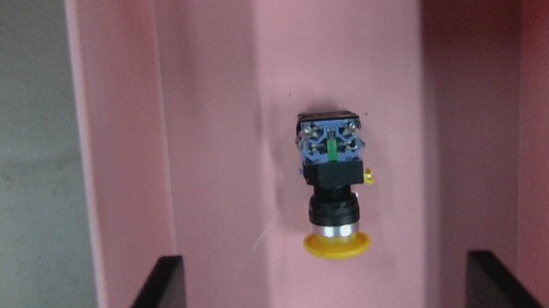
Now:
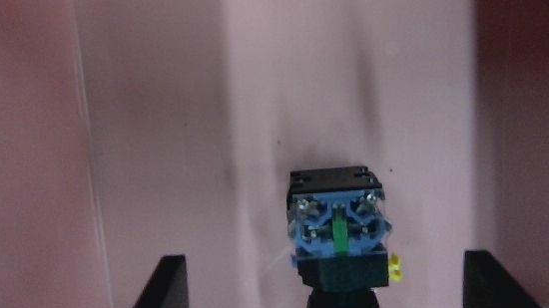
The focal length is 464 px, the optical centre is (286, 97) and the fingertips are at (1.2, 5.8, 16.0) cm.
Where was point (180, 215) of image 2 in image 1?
[222, 146]
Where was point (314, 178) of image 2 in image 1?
[314, 115]
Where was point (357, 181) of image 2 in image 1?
[343, 115]
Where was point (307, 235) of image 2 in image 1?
[310, 149]
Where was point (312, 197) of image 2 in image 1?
[314, 124]
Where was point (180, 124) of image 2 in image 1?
[223, 81]
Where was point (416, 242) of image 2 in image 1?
[383, 163]
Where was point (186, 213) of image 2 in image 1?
[226, 145]
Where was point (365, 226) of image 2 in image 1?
[348, 144]
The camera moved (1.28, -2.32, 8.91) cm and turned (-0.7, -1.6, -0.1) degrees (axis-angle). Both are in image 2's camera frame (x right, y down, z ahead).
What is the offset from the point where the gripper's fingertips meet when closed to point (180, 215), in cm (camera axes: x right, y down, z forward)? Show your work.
In image 1: (222, 146)
Lens distortion: small
Corrected for the turn = (222, 146) rotated by (0.7, 1.6, 0.1) degrees = (235, 140)
Disparity in y = 140 - 215 = -75 px
Pixels from centre = 140 - 97 = 43 px
Depth = (focal length × move down - pixels from centre × move ahead) / disparity = (464 × (-2.32) - 43 × 8.91) / (-75) = (-1076.48 - 383.13) / (-75) = -1459.61 / (-75) = 19.5 cm
Right of the camera = (x - centre x) × depth / focal length = (180 - 286) × 19.5 / 464 = -4.5 cm
Down from the camera = (y - centre y) × depth / focal length = (215 - 97) × 19.5 / 464 = 5.0 cm
Offset = (right, down, depth) - fingertips = (-4.5, 5.0, 19.5) - (1.2, 5.8, 16.0) = (-5.7, -0.8, 3.5) cm
Is that point where the fingertips would close? no
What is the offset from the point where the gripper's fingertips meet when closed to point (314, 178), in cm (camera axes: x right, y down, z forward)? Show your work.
In image 1: (314, 115)
Lens distortion: small
Corrected for the turn = (314, 115) rotated by (0.7, 1.6, 0.1) degrees = (327, 109)
Disparity in y = 109 - 178 = -69 px
Pixels from centre = 109 - 97 = 12 px
Depth = (focal length × move down - pixels from centre × move ahead) / disparity = (464 × (-2.32) - 12 × 8.91) / (-69) = (-1076.48 - 106.92) / (-69) = -1183.4 / (-69) = 17.2 cm
Right of the camera = (x - centre x) × depth / focal length = (314 - 286) × 17.2 / 464 = 1.0 cm
Down from the camera = (y - centre y) × depth / focal length = (178 - 97) × 17.2 / 464 = 3.0 cm
Offset = (right, down, depth) - fingertips = (1.0, 3.0, 17.2) - (1.2, 5.8, 16.0) = (-0.2, -2.8, 1.2) cm
Is that point where the fingertips would close? no
